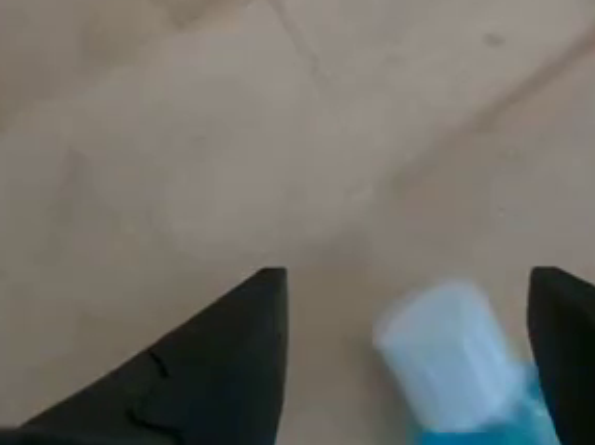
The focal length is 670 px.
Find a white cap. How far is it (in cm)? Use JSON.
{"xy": [444, 344], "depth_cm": 12.2}
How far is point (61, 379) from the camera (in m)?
0.113
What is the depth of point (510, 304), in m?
0.150
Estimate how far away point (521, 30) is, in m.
0.155
